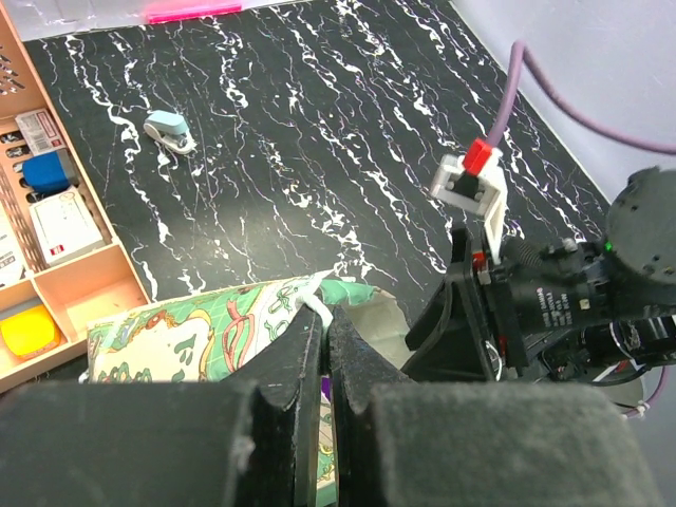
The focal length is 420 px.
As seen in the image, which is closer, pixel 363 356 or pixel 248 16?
pixel 363 356

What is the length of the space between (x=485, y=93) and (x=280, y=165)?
44.3cm

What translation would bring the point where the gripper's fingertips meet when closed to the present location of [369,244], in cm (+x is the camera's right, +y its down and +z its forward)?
(5.6, -3.5, 43.5)

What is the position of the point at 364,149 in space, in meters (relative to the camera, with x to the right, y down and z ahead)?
(0.054, -0.168, 0.652)

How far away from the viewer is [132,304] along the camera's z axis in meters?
0.469

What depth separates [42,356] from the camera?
0.395 m

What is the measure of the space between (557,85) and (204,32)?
0.647m

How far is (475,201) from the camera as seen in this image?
26.5cm

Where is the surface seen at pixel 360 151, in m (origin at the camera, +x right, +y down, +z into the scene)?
(0.047, -0.164, 0.648)

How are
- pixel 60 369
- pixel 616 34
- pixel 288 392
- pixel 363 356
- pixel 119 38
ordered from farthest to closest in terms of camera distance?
pixel 616 34 > pixel 119 38 > pixel 60 369 > pixel 363 356 > pixel 288 392

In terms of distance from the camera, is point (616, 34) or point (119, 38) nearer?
point (119, 38)

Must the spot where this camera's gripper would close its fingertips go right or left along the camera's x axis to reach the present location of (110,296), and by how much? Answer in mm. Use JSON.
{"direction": "left", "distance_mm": 248}

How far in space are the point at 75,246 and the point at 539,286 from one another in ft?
1.369

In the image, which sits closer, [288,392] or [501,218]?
[288,392]

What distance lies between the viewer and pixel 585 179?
0.751m

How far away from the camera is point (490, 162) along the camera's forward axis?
0.252 m

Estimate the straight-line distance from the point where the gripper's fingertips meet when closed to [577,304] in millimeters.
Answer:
196

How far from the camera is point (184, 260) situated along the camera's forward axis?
511 millimetres

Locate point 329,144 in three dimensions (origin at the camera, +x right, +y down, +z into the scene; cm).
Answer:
(-0.2, -17.3, 63.8)

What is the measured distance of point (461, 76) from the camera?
78.0cm

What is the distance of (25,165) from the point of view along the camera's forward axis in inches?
19.11

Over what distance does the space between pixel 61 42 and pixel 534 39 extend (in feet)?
2.699

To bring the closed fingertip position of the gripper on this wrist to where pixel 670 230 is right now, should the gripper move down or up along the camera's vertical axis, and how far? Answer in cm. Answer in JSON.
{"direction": "up", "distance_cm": 3.1}

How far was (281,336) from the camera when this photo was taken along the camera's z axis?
106 mm

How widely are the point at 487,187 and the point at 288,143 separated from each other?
0.417 meters

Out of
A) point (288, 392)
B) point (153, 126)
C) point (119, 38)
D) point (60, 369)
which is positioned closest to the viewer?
point (288, 392)
